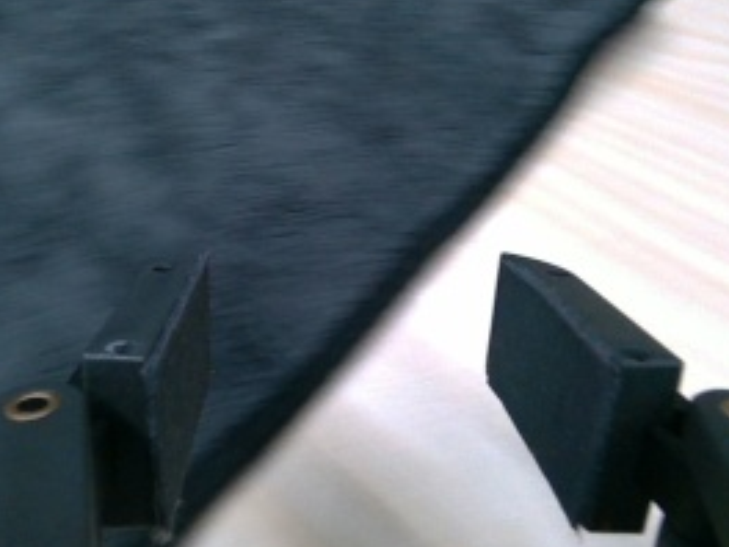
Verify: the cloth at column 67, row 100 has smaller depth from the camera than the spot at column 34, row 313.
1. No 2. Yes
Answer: 1. No
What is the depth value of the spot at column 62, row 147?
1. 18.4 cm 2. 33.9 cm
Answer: 1. 18.4 cm
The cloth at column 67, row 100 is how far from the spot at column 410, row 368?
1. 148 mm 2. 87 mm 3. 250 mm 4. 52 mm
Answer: 1. 148 mm
